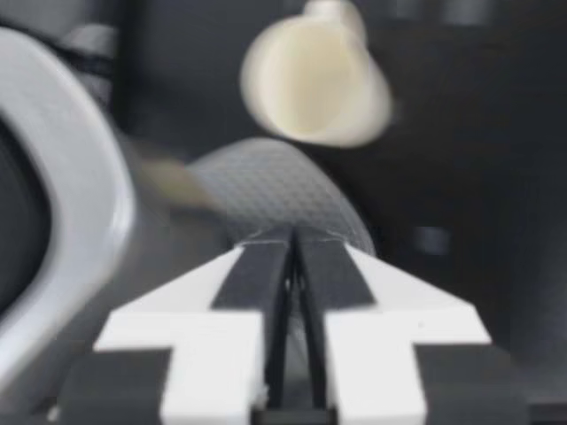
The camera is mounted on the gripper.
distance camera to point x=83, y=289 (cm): 16.2
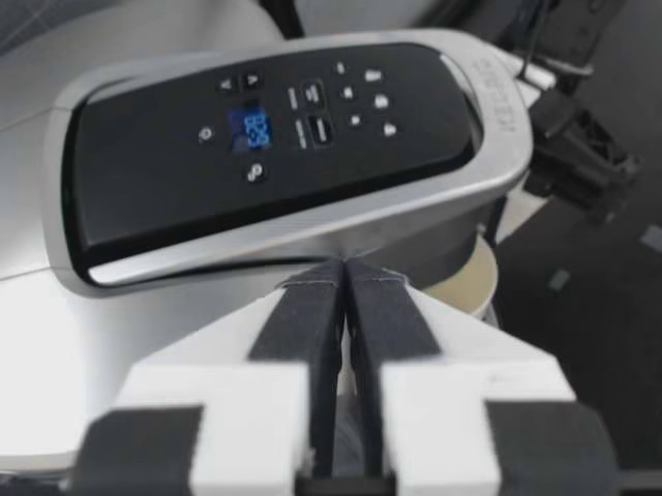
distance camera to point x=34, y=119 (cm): 31.2
